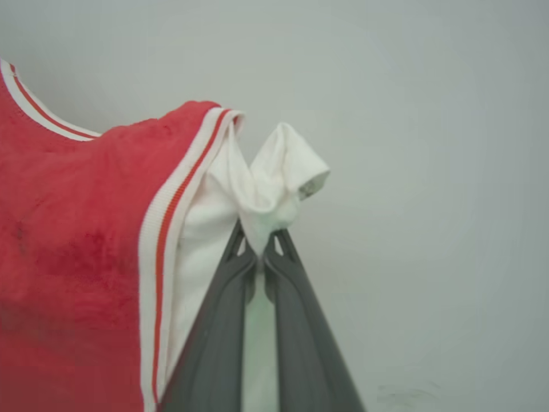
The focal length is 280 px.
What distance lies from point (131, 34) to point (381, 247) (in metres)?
0.370

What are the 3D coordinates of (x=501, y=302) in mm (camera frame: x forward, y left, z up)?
(356, -283, -121)

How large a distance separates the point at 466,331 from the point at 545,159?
245mm

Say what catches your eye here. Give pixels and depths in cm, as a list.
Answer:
- wall (464, 171): 29.9 cm

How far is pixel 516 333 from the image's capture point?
37.3 cm

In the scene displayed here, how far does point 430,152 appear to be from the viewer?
296 millimetres

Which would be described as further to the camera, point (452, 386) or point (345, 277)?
point (452, 386)

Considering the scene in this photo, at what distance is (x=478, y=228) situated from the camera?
1.057 ft

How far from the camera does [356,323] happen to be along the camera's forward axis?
1.301ft

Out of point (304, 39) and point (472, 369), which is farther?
point (472, 369)

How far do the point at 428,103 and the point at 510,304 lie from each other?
0.283m

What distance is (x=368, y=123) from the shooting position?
289 millimetres

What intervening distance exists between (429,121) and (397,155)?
4.4cm

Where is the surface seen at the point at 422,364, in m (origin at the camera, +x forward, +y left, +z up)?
(0.414, -0.216, -0.231)

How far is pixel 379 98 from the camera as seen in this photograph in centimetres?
27.4

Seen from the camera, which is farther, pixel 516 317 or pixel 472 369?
pixel 472 369

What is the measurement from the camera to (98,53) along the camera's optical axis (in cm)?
29.2

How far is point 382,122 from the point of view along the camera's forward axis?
28.6cm
